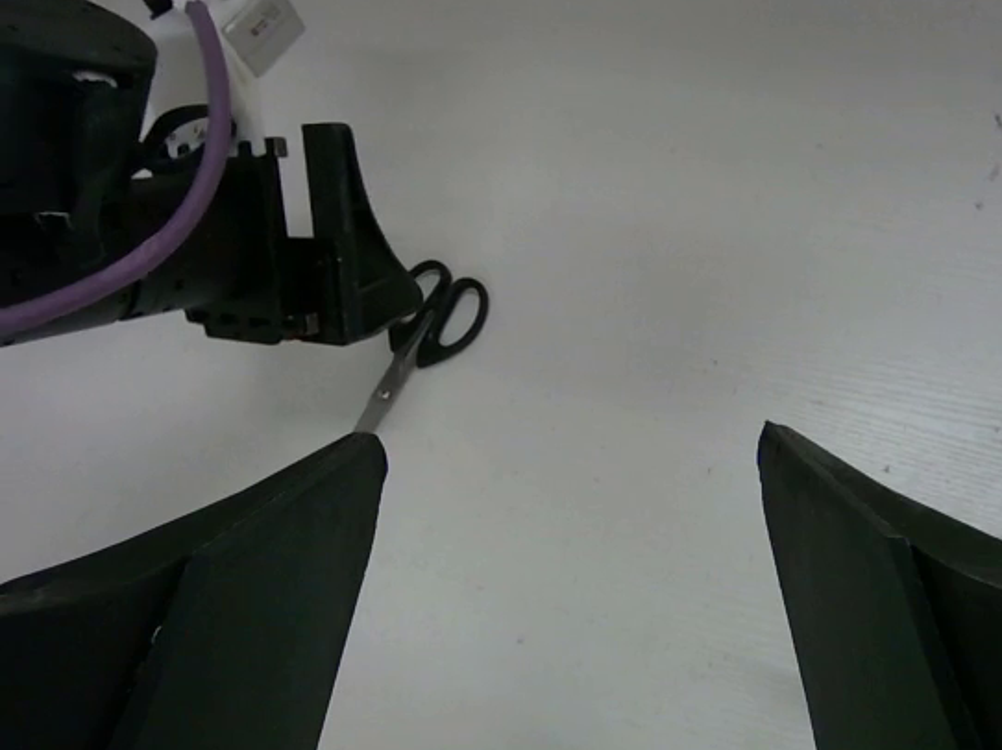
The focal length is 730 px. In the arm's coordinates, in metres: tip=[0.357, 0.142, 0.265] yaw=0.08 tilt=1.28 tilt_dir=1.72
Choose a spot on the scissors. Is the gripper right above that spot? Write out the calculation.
Scissors: pixel (416, 346)
Spot straight below the gripper: (699, 569)
Gap right in the image ≈ -0.160 m
Gap up in the image ≈ 0.132 m
Image right, in the arm's axes = (cos(yaw), sin(yaw)) = (cos(0.08), sin(0.08)) = (0.997, 0.080)
Image up, in the arm's axes = (-sin(yaw), cos(yaw)) = (-0.080, 0.997)
Move = gap right × image right + gap up × image up = -0.160 × (0.997, 0.080) + 0.132 × (-0.080, 0.997) = (-0.170, 0.119) m
Goal = tip + move = (0.357, 0.142) + (-0.170, 0.119) = (0.187, 0.261) m
Length of the move = √((-0.170)² + 0.119²) = 0.208 m
Lined up (within 0.02 m)? 0.208 ≥ 0.02, so no
